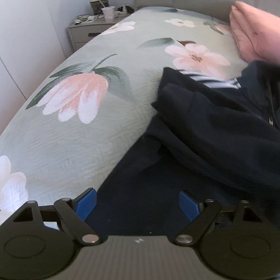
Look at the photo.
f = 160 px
Query: distance from camera to the nightstand at (83,32)? Tell me briefly.
Result: I'd estimate 0.988 meters.
Query: From the floral bedspread at (64,150), how far is the nightstand at (83,32)? Tell me briefly.
Result: Around 1.157 meters.
Query: What depth does the camera see the surface at (160,72) at? Tell me briefly.
Result: Around 0.368 meters.
Query: What distance is the surface at (187,74) from the camera at? Tell me briefly.
Result: Its depth is about 0.343 meters.
Query: is the surface at (115,95) closer than 0.21 meters to the camera
Yes or no?
Result: no
Query: depth from camera for the surface at (169,169)
Tell me briefly.
Result: About 0.224 meters from the camera.
Query: Tell which is farther away: the surface at (79,97) or the surface at (97,142). Tell me briefly.
Result: The surface at (79,97) is further away.
Query: What's the depth to the surface at (40,104)? Tell me briefly.
Result: Approximately 0.330 meters.
